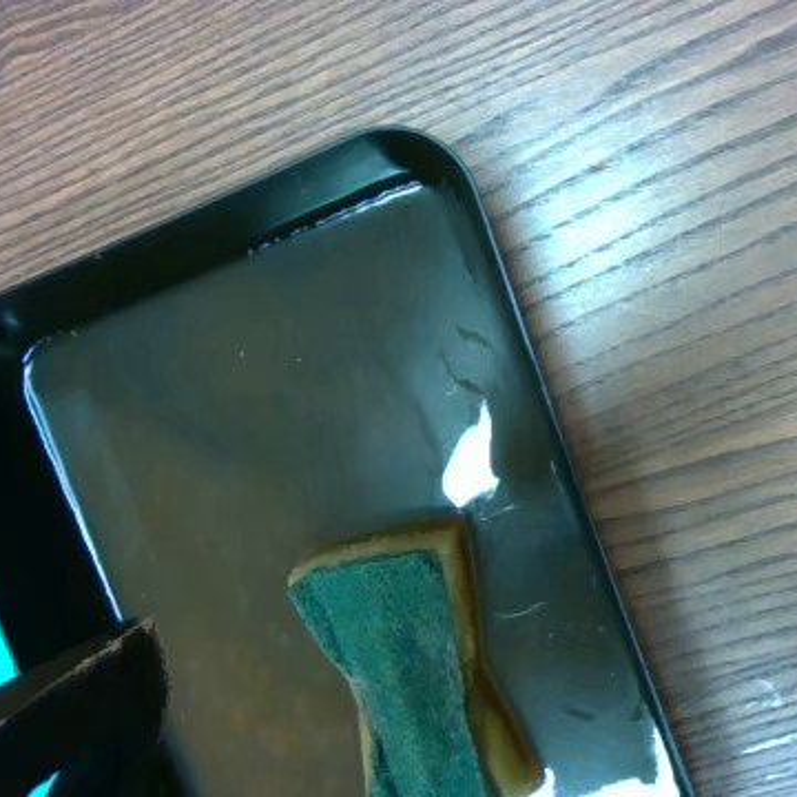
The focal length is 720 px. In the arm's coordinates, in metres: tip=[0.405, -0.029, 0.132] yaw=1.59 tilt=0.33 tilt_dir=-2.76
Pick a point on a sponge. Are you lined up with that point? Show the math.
Sponge: pixel (384, 590)
Where the gripper would land: (560, 456)
Gap right in the image ≈ -0.050 m
Gap up in the image ≈ -0.037 m
Image right, in the arm's axes = (cos(yaw), sin(yaw)) = (cos(1.59), sin(1.59)) = (-0.019, 1.000)
Image up, in the arm's axes = (-sin(yaw), cos(yaw)) = (-1.000, -0.019)
Move = gap right × image right + gap up × image up = -0.050 × (-0.019, 1.000) + (-0.037) × (-1.000, -0.019) = (0.038, -0.049) m
Goal = tip + move = (0.405, -0.029) + (0.038, -0.049) = (0.443, -0.078) m
Distance to move = √(0.038² + (-0.049)²) = 0.062 m
Lined up (within 0.02 m)? 0.062 ≥ 0.02, so no
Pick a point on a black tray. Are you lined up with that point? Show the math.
Black tray: pixel (251, 388)
Where the gripper would land: (560, 456)
Gap right in the image ≈ -0.103 m
Gap up in the image ≈ 0.019 m
Image right, in the arm's axes = (cos(yaw), sin(yaw)) = (cos(1.59), sin(1.59)) = (-0.019, 1.000)
Image up, in the arm's axes = (-sin(yaw), cos(yaw)) = (-1.000, -0.019)
Move = gap right × image right + gap up × image up = -0.103 × (-0.019, 1.000) + 0.019 × (-1.000, -0.019) = (-0.017, -0.103) m
Goal = tip + move = (0.405, -0.029) + (-0.017, -0.103) = (0.388, -0.132) m
Distance to move = √((-0.017)² + (-0.103)²) = 0.104 m
Lined up (within 0.02 m)? 0.104 ≥ 0.02, so no
